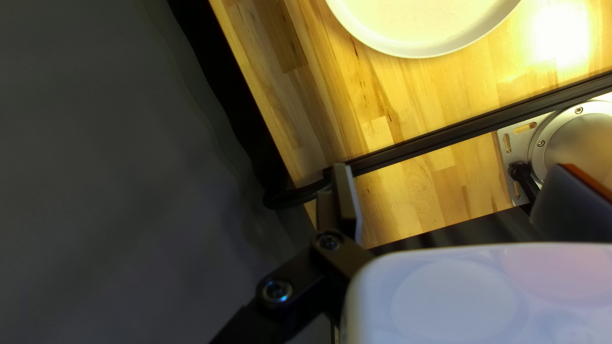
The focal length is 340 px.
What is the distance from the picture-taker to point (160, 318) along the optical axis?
358 mm

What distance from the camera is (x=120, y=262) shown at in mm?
338

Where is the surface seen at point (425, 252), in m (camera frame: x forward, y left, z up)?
(0.078, -0.027, -0.017)

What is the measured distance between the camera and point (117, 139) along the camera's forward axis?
1.240 feet

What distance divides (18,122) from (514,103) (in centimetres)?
53.9

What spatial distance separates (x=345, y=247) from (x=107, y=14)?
1.511 ft

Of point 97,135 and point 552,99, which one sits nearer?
point 97,135

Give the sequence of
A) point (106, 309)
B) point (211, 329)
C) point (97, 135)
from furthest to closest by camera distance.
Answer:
point (211, 329), point (97, 135), point (106, 309)

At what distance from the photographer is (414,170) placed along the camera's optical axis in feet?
1.584

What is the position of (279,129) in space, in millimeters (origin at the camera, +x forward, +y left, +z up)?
(469, 36, 67)

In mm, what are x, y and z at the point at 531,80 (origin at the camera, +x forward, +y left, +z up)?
(425, -282, 122)

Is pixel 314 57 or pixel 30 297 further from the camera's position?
pixel 314 57

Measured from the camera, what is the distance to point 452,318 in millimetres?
64

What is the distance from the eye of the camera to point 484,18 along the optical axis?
39.1 centimetres

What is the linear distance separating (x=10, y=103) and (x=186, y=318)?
27.0 cm

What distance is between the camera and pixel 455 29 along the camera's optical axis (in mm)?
400

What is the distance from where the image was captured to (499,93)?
433 millimetres

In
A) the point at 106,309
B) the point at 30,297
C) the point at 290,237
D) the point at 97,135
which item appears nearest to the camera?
the point at 30,297

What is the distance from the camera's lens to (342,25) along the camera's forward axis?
1.337 feet

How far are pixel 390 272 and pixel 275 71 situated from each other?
0.400 metres

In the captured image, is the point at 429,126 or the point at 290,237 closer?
the point at 429,126

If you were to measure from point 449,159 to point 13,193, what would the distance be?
1.579 feet

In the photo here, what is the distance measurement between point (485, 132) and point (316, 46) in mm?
247
